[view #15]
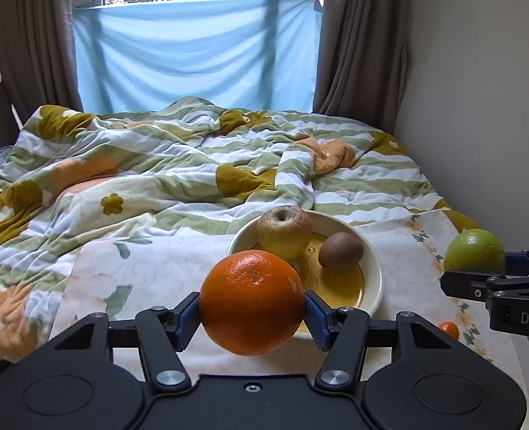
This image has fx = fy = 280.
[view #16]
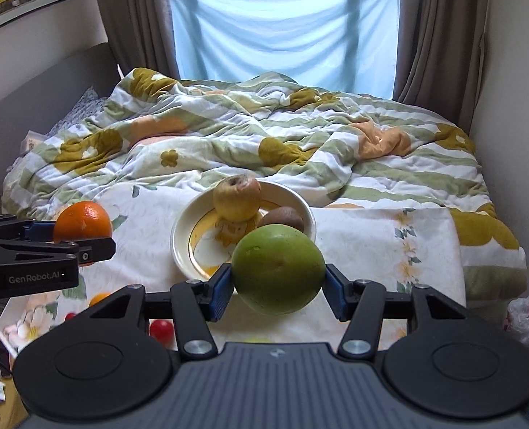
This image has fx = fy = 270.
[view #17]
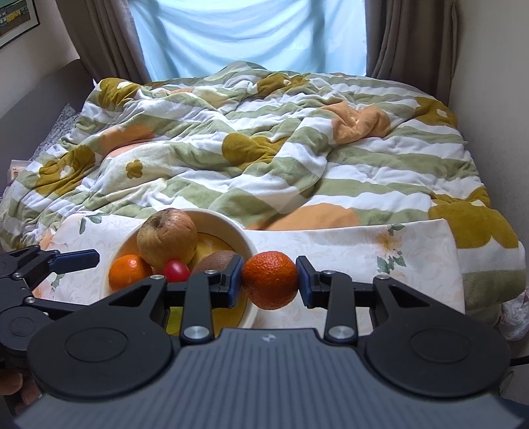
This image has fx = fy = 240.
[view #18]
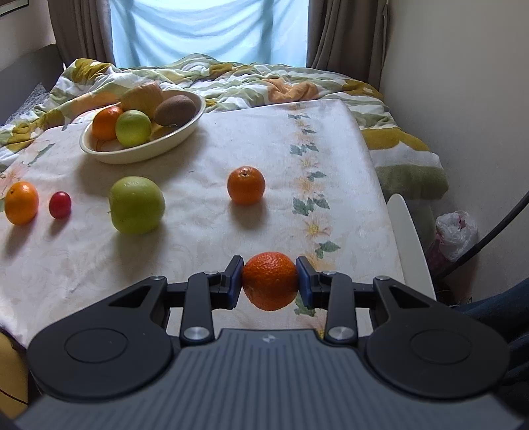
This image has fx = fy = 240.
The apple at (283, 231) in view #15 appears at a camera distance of 0.331 m.
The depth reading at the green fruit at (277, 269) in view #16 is 0.115 m.
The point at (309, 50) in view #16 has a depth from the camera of 1.271 m.
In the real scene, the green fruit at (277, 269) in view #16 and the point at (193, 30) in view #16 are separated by 1.719 m, point to point.
